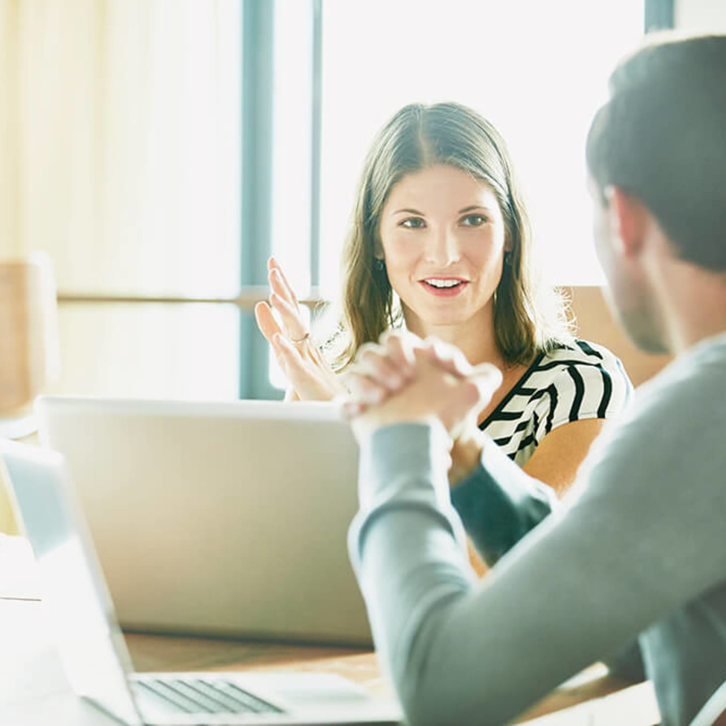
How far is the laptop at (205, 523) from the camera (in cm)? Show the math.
Opposite edges: (44, 441), (355, 441)
Actual size ≈ 26.4 cm
Apparent size = 355 - 44 = 311 px
Focal length ≈ 1950 px
Depth = focal length × actual size / apparent size = 1950 × 26.4 / 311 = 165.5 cm
